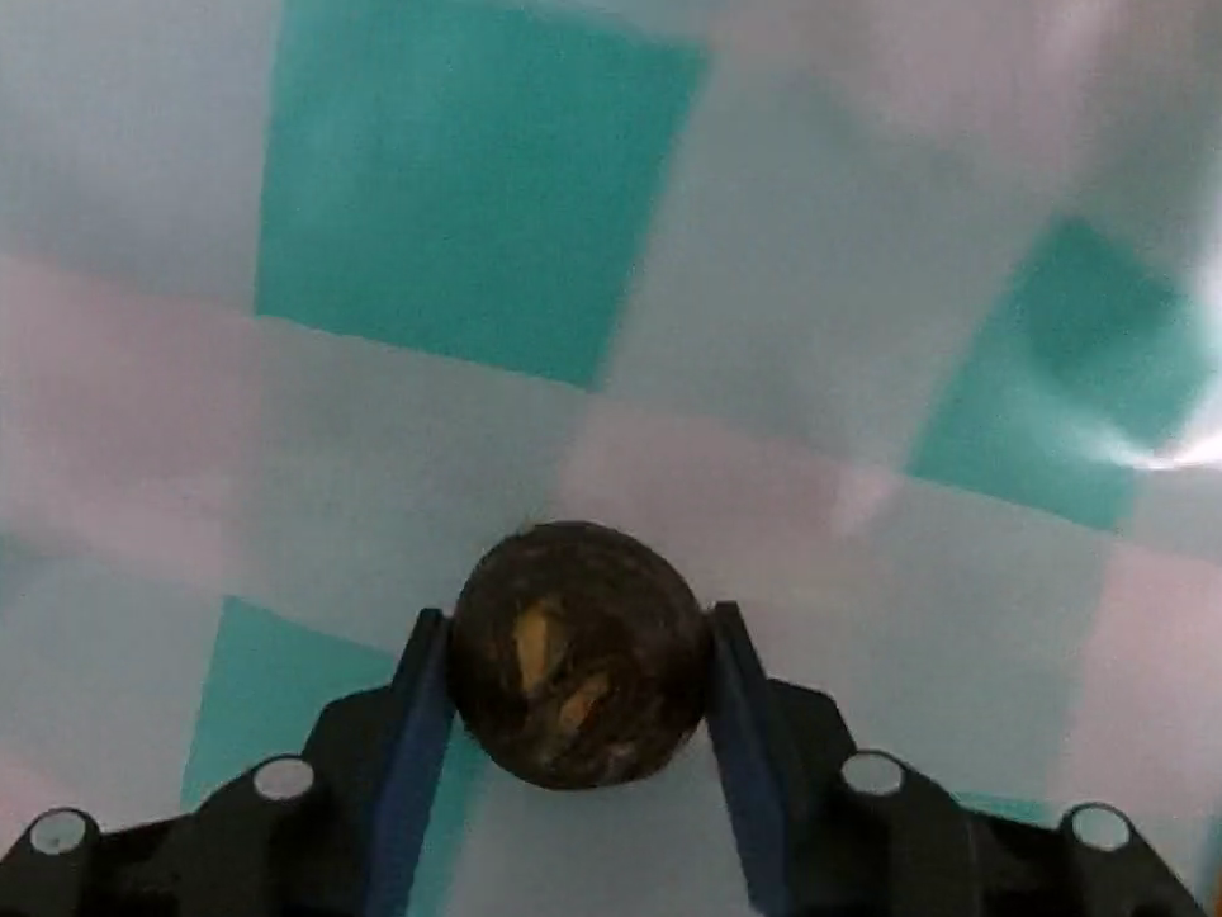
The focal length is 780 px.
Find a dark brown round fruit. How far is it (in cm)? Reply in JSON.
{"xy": [581, 658], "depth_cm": 10.3}
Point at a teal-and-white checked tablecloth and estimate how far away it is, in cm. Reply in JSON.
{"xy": [460, 176], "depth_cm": 9.7}
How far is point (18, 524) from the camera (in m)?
0.125
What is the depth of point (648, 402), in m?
0.120
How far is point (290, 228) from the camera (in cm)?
10.2
